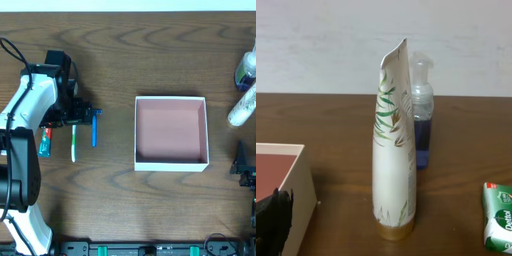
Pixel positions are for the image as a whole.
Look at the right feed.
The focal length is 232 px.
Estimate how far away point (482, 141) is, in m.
0.44
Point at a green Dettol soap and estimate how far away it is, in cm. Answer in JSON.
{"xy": [503, 227], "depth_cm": 25.2}
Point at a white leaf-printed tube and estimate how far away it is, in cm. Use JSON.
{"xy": [395, 142], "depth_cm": 19.9}
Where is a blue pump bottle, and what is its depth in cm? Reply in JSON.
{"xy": [421, 113], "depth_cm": 32.0}
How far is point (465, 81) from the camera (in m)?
0.60
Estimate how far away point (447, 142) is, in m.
0.44
